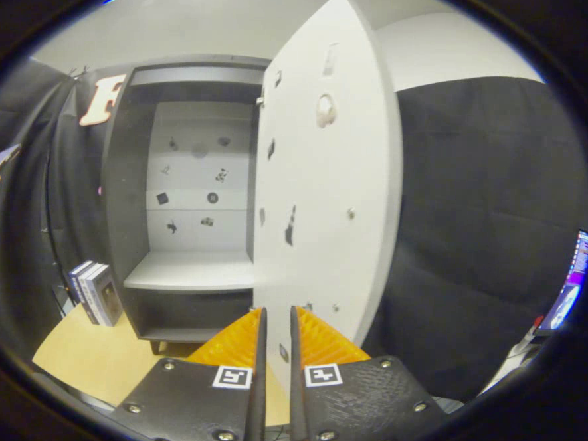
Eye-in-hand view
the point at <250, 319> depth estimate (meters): 0.119
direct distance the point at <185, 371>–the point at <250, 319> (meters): 0.064
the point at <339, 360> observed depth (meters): 0.077
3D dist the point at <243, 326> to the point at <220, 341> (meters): 0.021
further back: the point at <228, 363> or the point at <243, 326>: point at <243, 326>
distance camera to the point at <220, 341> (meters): 0.091
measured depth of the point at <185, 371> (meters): 0.056
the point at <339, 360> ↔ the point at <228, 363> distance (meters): 0.050
